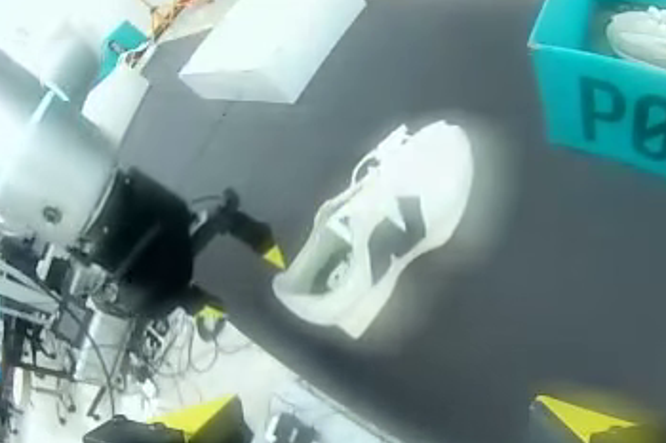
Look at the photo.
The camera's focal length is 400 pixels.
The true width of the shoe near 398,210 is 0.115 m.
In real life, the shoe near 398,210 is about 0.283 m long.
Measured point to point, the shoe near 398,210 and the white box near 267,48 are 0.450 m apart.
